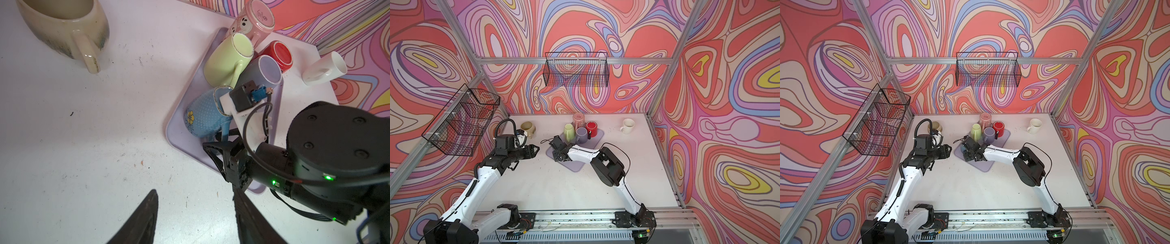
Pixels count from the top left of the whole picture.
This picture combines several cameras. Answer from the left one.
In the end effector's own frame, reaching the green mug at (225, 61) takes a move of 6.6 cm to the right, 6.2 cm up and 24.5 cm forward.
